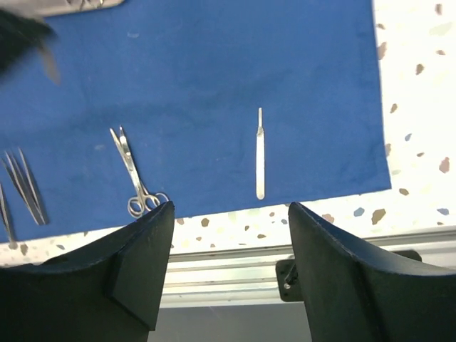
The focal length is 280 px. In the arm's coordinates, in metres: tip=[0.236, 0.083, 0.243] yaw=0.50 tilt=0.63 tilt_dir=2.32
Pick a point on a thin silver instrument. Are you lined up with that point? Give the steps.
Thin silver instrument: at (260, 132)
Where the gripper would land if it went straight down: (264, 142)
Error right in the picture: about -0.006 m
Error up in the picture: about 0.014 m
Picture right, in the arm's axes = (cos(yaw), sin(yaw)) = (cos(0.50), sin(0.50)) = (0.878, 0.479)
Picture up, in the arm's axes = (-sin(yaw), cos(yaw)) = (-0.479, 0.878)
Move = error right * picture right + error up * picture up = -0.006 * (0.878, 0.479) + 0.014 * (-0.479, 0.878) = (-0.012, 0.009) m
New position = tip + move = (0.236, 0.083) + (-0.012, 0.009) = (0.224, 0.092) m
Length of the move = sqrt((-0.012)^2 + 0.009^2) = 0.015 m
Lined up (within 0.02 m)? 0.015 < 0.02, so yes
